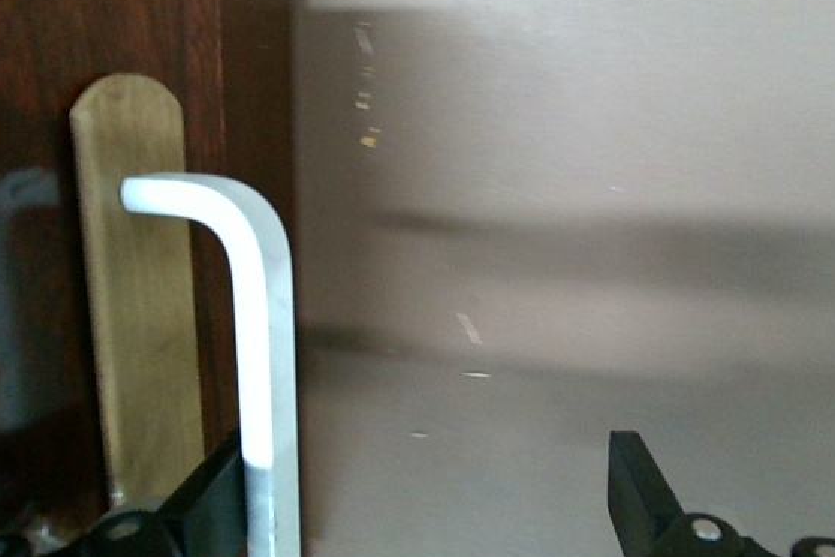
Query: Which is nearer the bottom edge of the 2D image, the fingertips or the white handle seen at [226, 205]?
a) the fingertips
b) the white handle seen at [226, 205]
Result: a
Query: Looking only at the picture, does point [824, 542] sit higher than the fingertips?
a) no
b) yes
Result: a
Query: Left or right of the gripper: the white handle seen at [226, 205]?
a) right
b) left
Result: b
